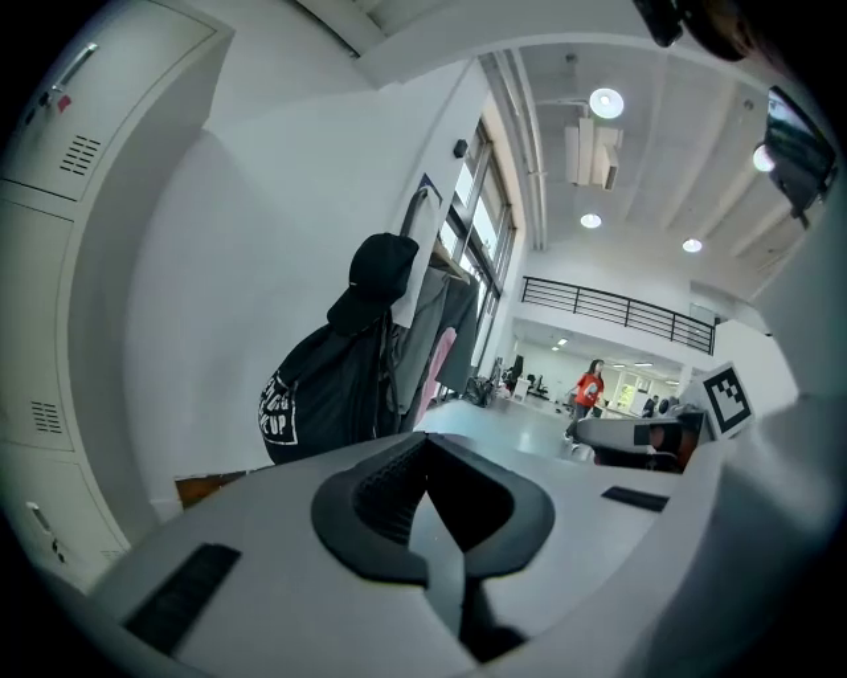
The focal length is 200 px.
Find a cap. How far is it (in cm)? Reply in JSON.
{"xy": [380, 266], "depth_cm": 38.1}
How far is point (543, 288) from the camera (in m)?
5.18
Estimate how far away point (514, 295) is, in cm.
493.2
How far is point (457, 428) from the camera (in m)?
2.63
